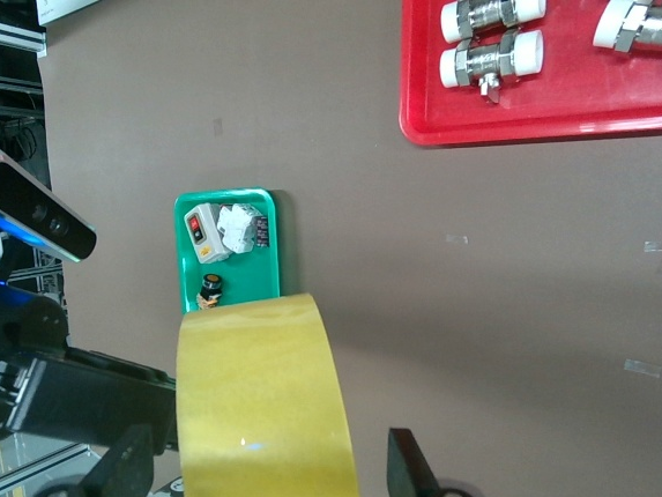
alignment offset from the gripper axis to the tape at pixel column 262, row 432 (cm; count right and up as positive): [0, 2]
